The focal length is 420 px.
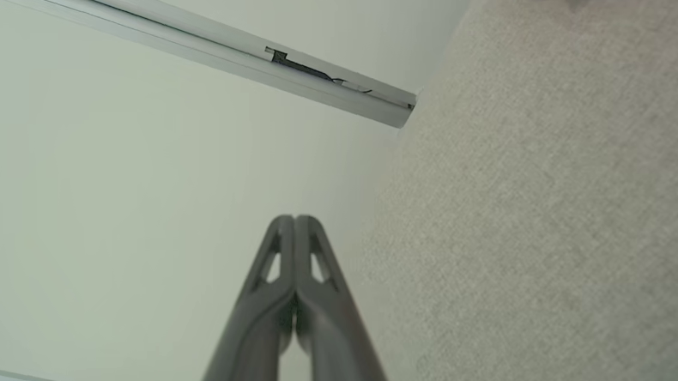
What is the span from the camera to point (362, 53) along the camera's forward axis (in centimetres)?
66.8

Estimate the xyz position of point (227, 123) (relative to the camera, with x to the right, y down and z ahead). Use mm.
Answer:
(-190, -114, 707)

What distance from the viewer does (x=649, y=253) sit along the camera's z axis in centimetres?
15.9

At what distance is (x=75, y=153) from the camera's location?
28.05 inches

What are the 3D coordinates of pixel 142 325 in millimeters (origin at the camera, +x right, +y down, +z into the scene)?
(-476, 327, 968)

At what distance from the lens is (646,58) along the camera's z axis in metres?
0.185

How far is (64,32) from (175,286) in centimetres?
54.6

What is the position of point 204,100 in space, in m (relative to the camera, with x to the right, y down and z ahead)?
(-0.221, -0.148, 0.682)

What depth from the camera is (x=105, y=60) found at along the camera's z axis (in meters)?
0.633

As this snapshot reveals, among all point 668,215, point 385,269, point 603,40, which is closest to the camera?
point 668,215

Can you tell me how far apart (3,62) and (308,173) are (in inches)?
20.73

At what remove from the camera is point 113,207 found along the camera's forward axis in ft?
2.554

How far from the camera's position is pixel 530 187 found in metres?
0.222

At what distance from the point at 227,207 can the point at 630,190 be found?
0.708 meters

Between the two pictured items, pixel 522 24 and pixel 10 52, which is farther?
pixel 10 52

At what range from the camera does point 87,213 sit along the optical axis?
2.559ft

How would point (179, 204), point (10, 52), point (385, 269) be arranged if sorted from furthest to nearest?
1. point (179, 204)
2. point (10, 52)
3. point (385, 269)

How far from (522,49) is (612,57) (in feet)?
0.240

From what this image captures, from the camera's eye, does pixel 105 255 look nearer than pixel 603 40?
No

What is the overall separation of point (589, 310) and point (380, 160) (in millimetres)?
604

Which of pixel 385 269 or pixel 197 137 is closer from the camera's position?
pixel 385 269

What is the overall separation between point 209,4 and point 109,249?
54.0cm

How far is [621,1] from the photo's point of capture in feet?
0.676
